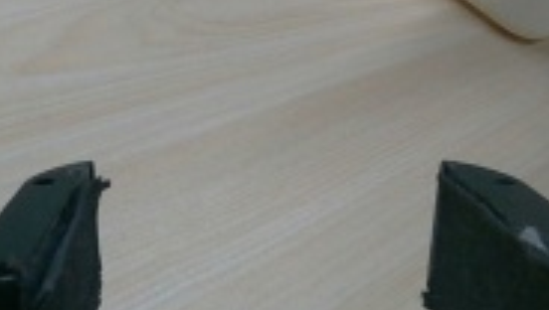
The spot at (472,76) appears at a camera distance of 35.3 centimeters.
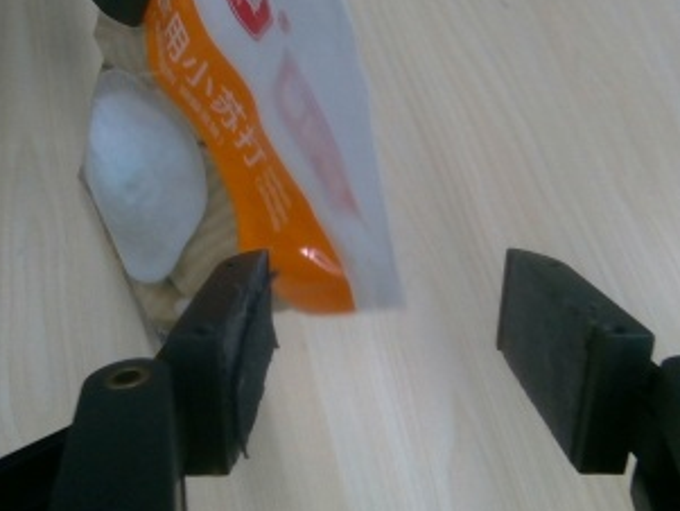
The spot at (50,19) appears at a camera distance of 30.8 centimeters.
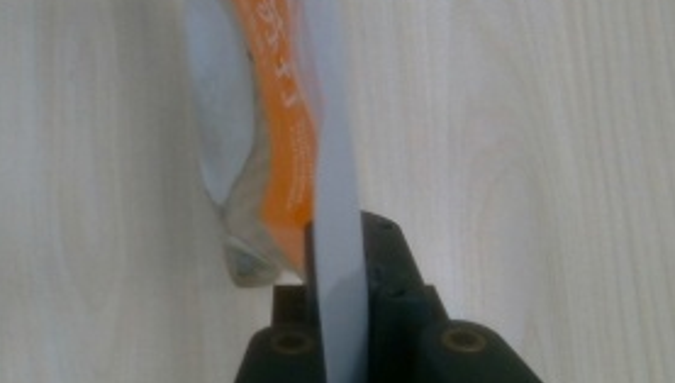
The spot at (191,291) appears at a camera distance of 23.6 centimeters.
